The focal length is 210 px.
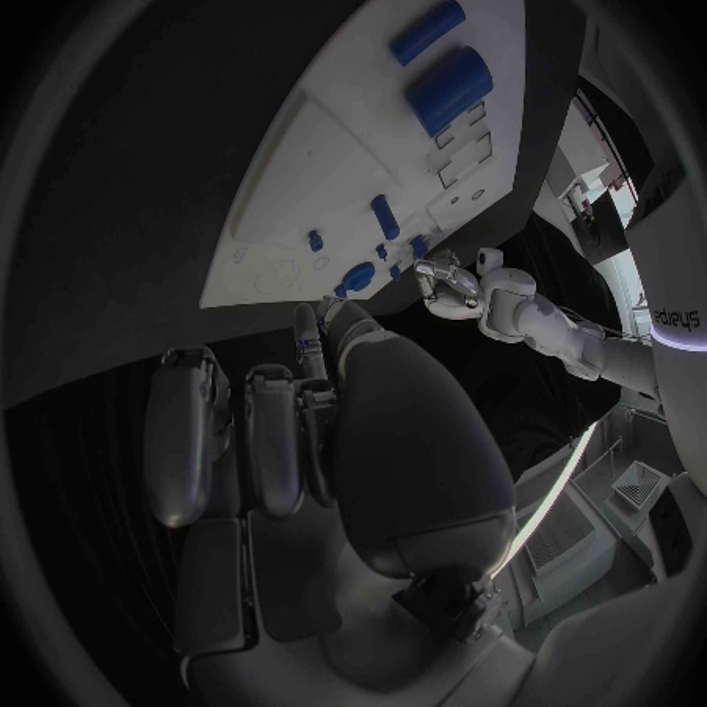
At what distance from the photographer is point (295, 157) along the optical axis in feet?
0.384

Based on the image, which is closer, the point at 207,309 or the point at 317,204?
the point at 317,204

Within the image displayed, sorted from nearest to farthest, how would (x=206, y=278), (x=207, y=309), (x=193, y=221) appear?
(x=193, y=221) < (x=206, y=278) < (x=207, y=309)

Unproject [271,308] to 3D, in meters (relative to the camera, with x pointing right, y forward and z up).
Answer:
(-0.134, 0.330, 0.060)

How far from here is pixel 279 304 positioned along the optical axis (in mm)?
333

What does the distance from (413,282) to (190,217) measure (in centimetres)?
58.1

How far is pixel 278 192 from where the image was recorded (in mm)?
134

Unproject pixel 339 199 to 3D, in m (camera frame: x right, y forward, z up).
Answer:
(-0.013, 0.173, 0.112)

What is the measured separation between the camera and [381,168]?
16.2 centimetres

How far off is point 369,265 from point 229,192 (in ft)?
0.802

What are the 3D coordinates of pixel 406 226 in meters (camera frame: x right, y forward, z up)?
(0.077, 0.280, 0.148)

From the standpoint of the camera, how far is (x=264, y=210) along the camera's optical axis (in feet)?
0.468

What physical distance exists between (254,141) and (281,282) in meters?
0.173

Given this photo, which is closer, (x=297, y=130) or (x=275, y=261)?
(x=297, y=130)

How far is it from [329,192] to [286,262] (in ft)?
0.338

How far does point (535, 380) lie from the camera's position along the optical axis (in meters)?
0.914

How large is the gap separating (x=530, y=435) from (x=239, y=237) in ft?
4.638

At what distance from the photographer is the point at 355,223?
0.694ft

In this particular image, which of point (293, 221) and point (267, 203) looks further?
point (293, 221)

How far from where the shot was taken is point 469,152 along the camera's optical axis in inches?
6.38

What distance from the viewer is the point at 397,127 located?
136mm

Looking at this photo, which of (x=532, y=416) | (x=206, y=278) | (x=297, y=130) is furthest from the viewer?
(x=532, y=416)

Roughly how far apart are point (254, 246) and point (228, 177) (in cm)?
7.2
